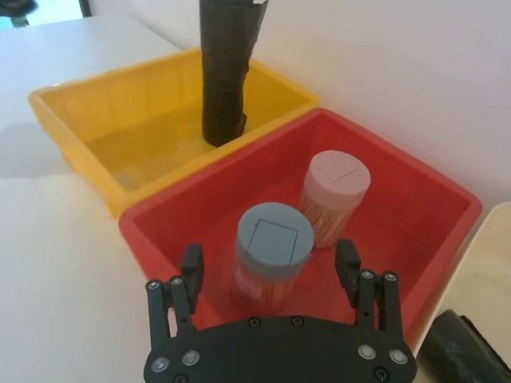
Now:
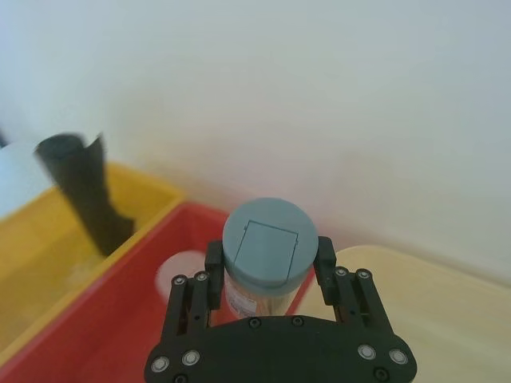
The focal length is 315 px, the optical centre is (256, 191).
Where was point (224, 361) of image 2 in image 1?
on the gripper
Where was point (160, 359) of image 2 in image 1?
on the gripper
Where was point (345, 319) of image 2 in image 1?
on the gripper
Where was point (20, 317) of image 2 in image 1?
[124, 175]
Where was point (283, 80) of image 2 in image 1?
out of view
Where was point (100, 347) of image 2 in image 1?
[210, 227]
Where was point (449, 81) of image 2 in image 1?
out of view
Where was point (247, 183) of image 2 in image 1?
[404, 104]
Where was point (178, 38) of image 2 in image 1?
out of view
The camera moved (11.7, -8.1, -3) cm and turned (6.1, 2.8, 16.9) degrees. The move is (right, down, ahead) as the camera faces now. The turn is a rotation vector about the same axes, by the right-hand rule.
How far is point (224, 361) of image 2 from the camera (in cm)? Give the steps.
Match in image 1: it moves with the camera, so can't triangulate
Depth ≈ 10.1 cm
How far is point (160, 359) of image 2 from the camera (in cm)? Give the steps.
Match in image 1: it moves with the camera, so can't triangulate
Depth ≈ 10.1 cm
